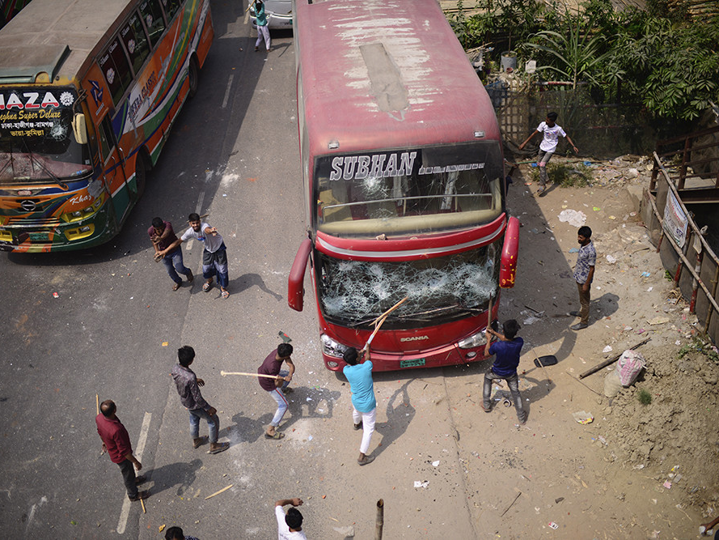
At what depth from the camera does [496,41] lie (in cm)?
1417

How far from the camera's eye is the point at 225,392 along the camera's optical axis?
27.4 feet

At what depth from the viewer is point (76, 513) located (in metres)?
7.06

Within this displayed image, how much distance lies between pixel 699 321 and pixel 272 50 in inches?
464

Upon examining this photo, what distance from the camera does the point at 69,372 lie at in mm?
8715

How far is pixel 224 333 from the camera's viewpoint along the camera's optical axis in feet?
30.1

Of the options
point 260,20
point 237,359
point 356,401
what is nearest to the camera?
point 356,401

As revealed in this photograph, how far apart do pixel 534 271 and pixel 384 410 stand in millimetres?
3557

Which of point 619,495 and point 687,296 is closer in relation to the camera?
point 619,495

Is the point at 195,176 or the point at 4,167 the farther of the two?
the point at 195,176

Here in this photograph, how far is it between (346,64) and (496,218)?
285 cm

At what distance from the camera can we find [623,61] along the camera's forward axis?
11.8m

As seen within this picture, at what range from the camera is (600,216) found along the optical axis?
36.0 ft

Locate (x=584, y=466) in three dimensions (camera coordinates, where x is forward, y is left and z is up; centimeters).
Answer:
(728, -255, -223)

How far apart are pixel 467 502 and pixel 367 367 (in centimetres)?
188

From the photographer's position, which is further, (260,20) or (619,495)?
(260,20)

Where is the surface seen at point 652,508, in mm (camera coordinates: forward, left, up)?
(6869, -3124, -2539)

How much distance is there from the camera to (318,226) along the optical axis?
7276mm

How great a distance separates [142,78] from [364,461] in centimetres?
797

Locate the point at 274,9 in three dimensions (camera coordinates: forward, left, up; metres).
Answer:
(15.97, 2.14, 6.56)

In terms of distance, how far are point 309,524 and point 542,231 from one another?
250 inches

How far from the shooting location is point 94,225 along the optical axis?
398 inches

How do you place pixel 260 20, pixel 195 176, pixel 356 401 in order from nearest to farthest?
pixel 356 401, pixel 195 176, pixel 260 20
